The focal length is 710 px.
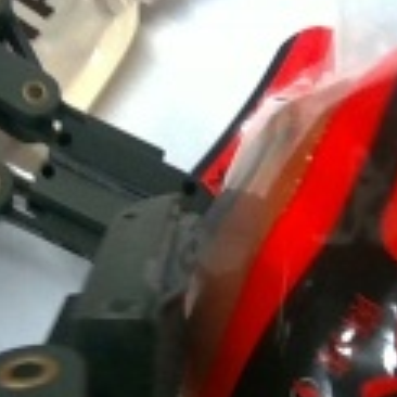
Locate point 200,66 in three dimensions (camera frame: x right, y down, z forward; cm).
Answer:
(0.1, -3.6, 19.5)

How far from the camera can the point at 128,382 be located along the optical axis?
0.250 feet

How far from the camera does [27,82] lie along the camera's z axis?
0.151m

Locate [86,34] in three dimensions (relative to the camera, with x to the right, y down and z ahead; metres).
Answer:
(-0.032, -0.047, 0.206)

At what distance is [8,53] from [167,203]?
62 mm

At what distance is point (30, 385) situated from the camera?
0.069 m

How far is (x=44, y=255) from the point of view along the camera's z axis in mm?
192

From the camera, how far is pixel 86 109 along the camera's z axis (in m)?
0.194

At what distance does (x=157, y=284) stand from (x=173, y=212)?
2.3cm

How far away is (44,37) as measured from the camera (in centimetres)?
21.1

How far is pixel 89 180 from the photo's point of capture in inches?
5.73

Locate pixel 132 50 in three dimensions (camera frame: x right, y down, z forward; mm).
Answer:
(-19, -43, 208)

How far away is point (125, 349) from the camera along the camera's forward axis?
0.076 m

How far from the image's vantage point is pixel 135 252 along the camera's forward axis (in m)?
0.091
